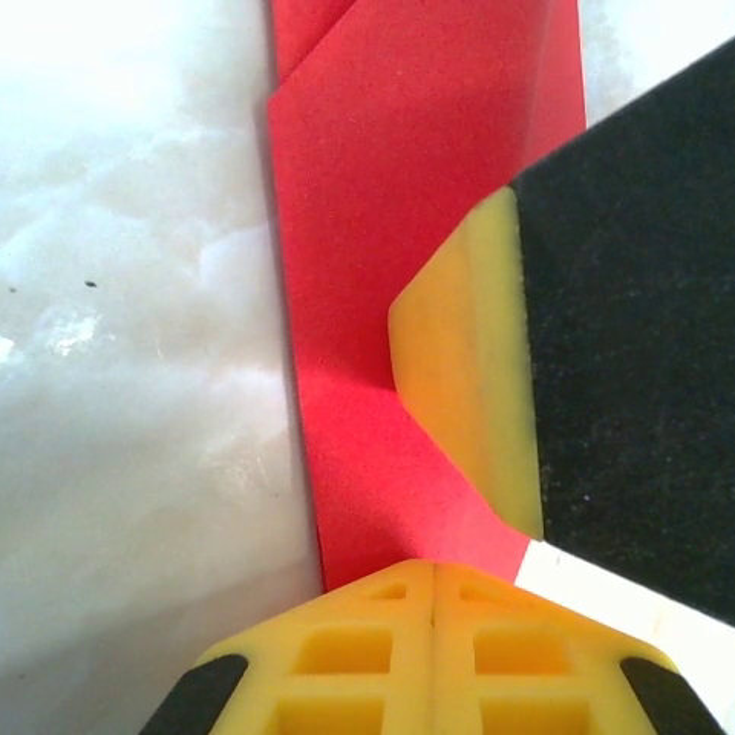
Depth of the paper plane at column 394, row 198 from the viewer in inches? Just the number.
4.0
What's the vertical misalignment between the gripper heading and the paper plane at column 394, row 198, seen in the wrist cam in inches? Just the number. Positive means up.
+2.1
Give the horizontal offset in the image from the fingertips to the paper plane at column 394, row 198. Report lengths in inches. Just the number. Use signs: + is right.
-0.3
